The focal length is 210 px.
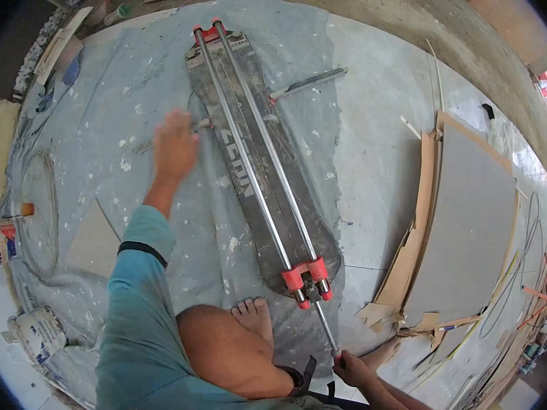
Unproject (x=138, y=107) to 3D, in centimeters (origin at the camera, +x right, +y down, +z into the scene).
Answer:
(-40.5, -29.4, 48.7)

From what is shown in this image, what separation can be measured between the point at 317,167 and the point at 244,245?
25.7cm

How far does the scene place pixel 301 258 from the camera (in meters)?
0.474

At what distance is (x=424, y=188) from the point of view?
1.577ft

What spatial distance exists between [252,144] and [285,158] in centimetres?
8.0

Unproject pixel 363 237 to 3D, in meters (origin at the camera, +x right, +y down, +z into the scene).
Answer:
(0.232, 0.083, 0.505)

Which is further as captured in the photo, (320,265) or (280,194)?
(280,194)

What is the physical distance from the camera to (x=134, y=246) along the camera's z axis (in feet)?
0.866

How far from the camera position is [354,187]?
19.62 inches

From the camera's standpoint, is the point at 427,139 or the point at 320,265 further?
the point at 427,139

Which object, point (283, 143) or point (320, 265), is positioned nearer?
point (320, 265)

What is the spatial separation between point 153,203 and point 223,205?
172 mm

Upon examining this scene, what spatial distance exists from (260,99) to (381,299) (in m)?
0.620

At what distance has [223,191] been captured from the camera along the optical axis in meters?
0.486

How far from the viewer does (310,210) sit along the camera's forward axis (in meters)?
0.471

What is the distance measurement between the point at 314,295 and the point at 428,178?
453 mm

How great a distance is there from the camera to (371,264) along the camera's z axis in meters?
0.509

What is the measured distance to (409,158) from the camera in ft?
1.625

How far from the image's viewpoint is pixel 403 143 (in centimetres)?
48.9

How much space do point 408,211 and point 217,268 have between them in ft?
1.774

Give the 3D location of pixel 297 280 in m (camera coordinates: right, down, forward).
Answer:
(0.049, 0.156, 0.413)
